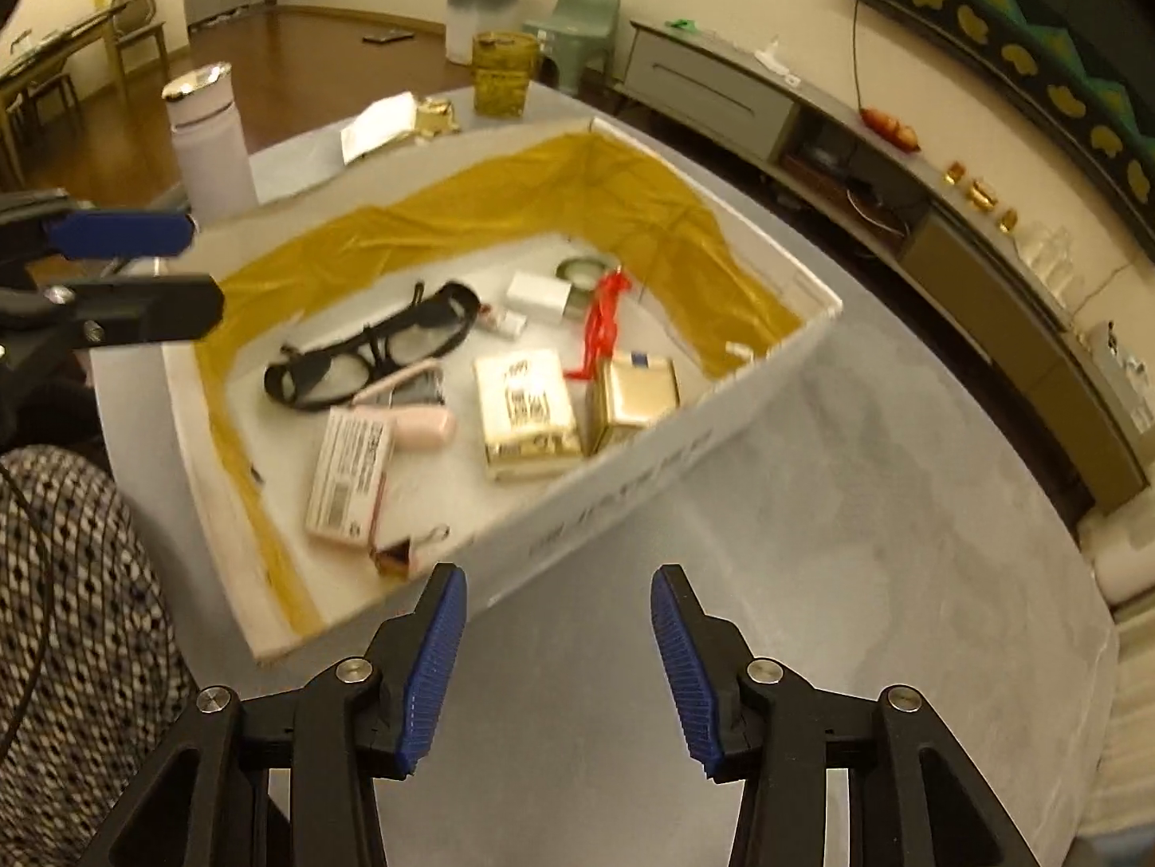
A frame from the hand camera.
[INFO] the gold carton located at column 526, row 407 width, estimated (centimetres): 5.1
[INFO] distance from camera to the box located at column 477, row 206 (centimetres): 31.4
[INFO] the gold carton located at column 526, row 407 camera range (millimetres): 277
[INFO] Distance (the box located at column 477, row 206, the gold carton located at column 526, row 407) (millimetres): 157
